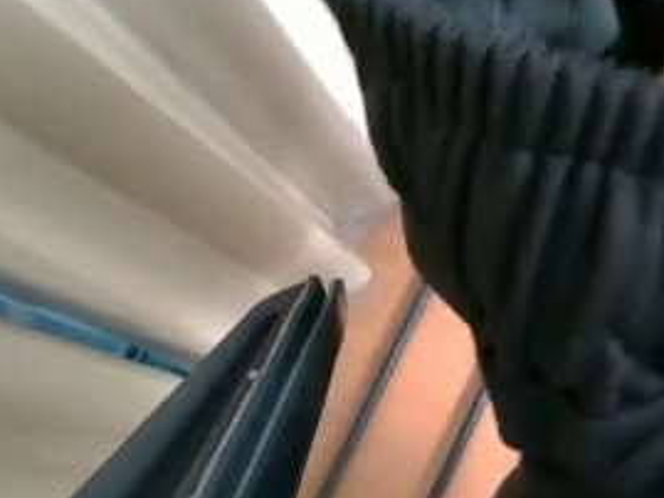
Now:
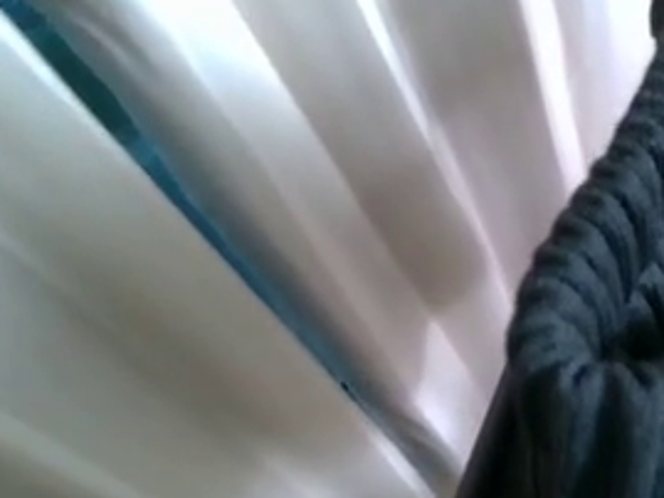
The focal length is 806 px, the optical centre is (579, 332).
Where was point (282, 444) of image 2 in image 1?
[79, 441]
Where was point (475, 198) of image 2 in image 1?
[196, 103]
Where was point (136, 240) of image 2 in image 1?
out of view
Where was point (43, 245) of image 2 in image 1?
out of view
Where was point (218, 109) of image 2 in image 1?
out of view
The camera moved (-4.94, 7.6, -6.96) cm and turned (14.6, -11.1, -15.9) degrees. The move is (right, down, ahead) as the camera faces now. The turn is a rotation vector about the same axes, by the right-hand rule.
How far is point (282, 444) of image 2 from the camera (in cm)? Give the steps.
In image 1: (79, 441)
Lens distortion: small
With the camera's turn undone = (79, 441) rotated by (-14.6, 11.1, 15.9) degrees = (219, 521)
Shift in y = 521 - 444 = 77 px
Pixels from centre = 521 - 332 = 189 px
Depth = (focal length × move down - pixels from centre × move ahead) / shift = (806 × 7.6 - 189 × (-6.96)) / 77 = (6125.6 - (-1315.44)) / 77 = 7441.04 / 77 = 96.6 cm
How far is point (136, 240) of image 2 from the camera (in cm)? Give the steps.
In image 1: out of view, so can't triangulate
Depth by eye ≈ 68.2 cm
